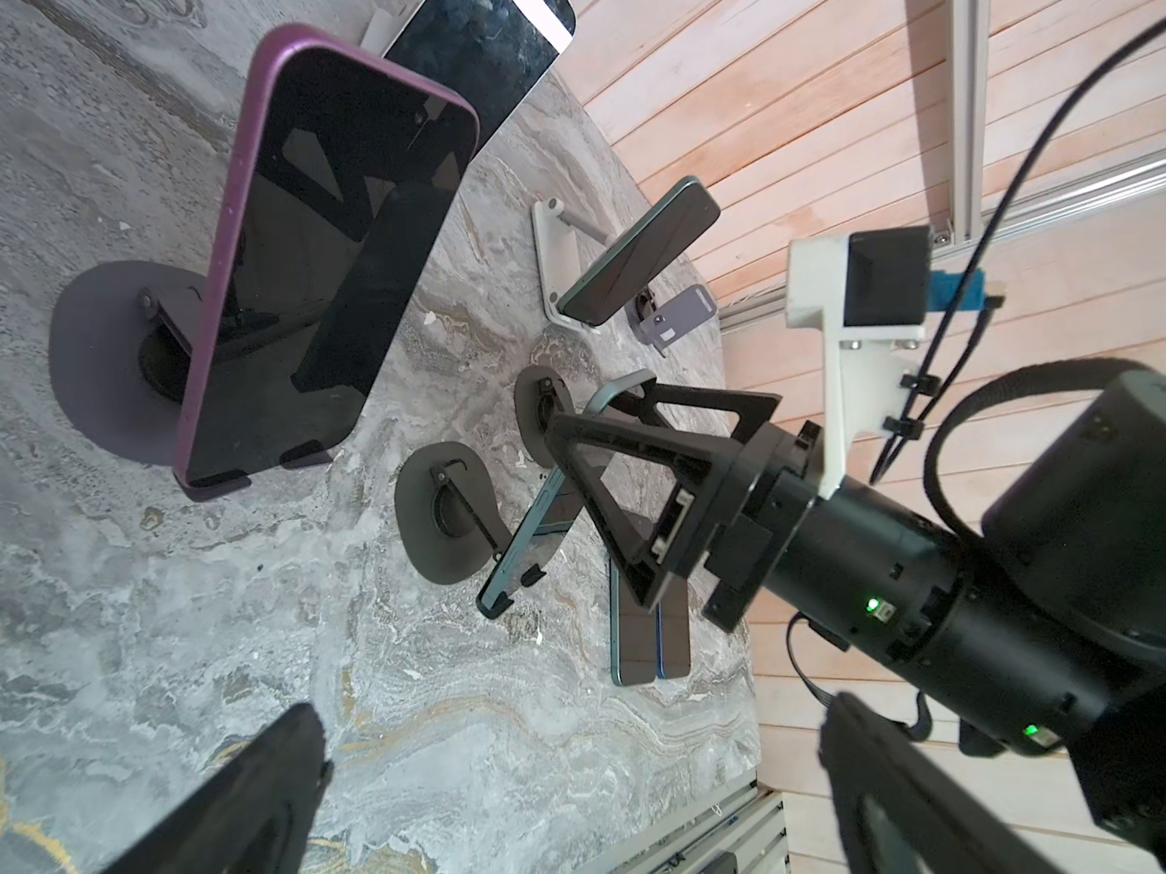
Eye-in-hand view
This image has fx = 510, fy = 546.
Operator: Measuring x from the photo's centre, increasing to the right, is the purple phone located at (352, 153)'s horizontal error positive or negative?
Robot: Negative
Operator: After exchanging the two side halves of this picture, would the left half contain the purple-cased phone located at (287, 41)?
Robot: No
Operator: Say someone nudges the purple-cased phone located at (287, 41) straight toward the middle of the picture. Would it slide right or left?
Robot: Right
